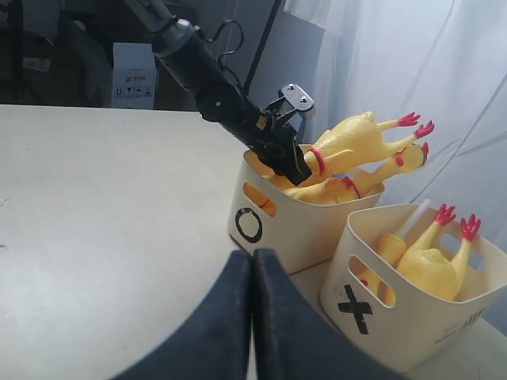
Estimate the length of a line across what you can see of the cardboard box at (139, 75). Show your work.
Real size ≈ 21.1 cm
Opposite edges: (112, 74), (157, 77)
Size in pixels = √((157 − 112)² + (77 − 74)²) = 45 px
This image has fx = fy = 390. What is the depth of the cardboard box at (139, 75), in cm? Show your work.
Depth = focal length × real size / size in pixels = 390 × 21.1 / 45 = 182.9 cm
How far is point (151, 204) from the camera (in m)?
0.69
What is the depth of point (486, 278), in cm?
59.2
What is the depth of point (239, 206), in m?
0.63
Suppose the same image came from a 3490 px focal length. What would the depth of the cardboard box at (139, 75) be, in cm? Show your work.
Depth = focal length × real size / size in pixels = 3490 × 21.1 / 45 = 1636.4 cm
